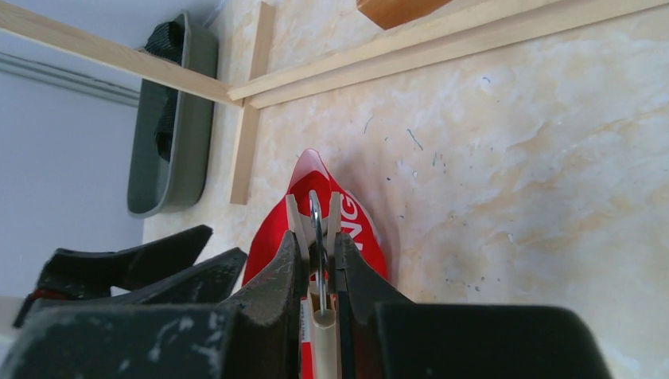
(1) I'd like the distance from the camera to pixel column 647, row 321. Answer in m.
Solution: About 0.161 metres.
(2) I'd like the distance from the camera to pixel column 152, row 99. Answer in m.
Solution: About 0.725 metres.
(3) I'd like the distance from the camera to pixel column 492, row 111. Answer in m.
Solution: About 0.230 metres.
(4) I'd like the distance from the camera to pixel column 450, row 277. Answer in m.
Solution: About 0.235 metres.
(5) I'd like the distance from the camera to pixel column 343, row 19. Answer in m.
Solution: About 0.360 metres.
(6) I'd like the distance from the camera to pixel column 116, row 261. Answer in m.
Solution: About 0.284 metres.
